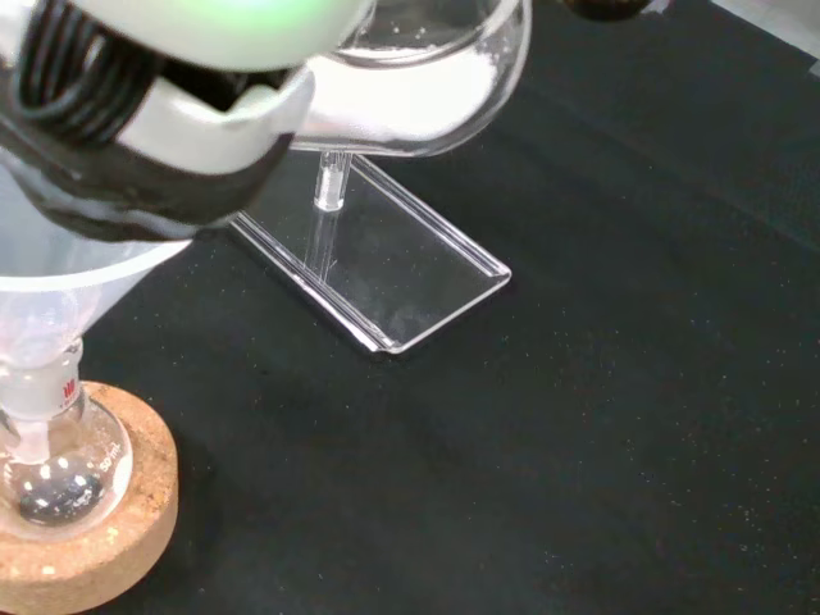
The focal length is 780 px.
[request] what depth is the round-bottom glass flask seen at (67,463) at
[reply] Roughly 0.249 m
